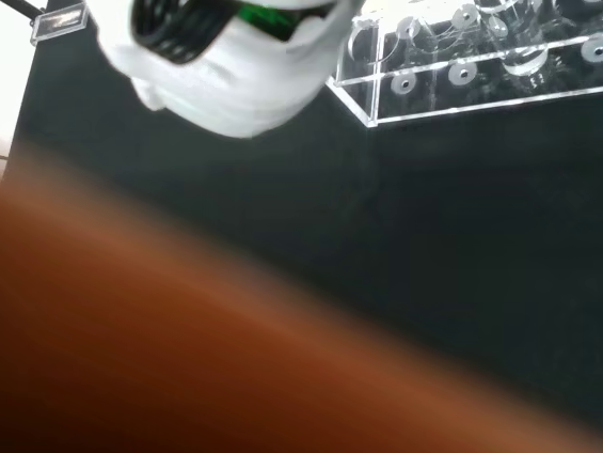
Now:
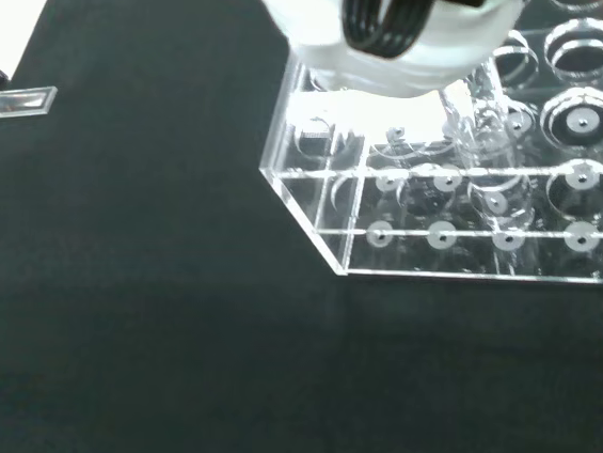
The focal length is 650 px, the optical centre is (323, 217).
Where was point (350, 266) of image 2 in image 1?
[379, 117]
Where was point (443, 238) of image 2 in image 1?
[464, 75]
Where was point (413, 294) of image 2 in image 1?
[441, 132]
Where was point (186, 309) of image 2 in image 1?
[235, 182]
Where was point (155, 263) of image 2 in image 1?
[202, 147]
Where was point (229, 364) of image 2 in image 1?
[280, 224]
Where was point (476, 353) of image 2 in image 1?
[505, 175]
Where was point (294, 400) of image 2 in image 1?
[340, 245]
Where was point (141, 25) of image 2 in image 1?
out of view
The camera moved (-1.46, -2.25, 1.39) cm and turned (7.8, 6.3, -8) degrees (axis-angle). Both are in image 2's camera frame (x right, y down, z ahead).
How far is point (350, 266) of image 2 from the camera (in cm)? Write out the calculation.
In image 1: (379, 117)
Lens distortion: small
With the camera's turn undone = (379, 117) rotated by (-7.8, -6.3, 8) degrees = (314, 210)
Disparity in y = 210 − 266 = -56 px
Pixels from centre = 210 − 217 = -7 px
Depth = (focal length × move down − pixels from centre × move ahead) ÷ disparity = (650 × (-2.25) − (-7) × 1.39) ÷ (-56) = (-1462.5 − (-9.73)) ÷ (-56) = -1452.77 ÷ (-56) = 25.9 cm
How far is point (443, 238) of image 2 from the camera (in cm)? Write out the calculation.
In image 1: (464, 75)
Lens distortion: small
With the camera's turn undone = (464, 75) rotated by (-7.8, -6.3, 8) degrees = (400, 182)
Disparity in y = 182 − 238 = -56 px
Pixels from centre = 182 − 217 = -35 px
Depth = (focal length × move down − pixels from centre × move ahead) ÷ disparity = (650 × (-2.25) − (-35) × 1.39) ÷ (-56) = (-1462.5 − (-48.65)) ÷ (-56) = -1413.85 ÷ (-56) = 25.2 cm
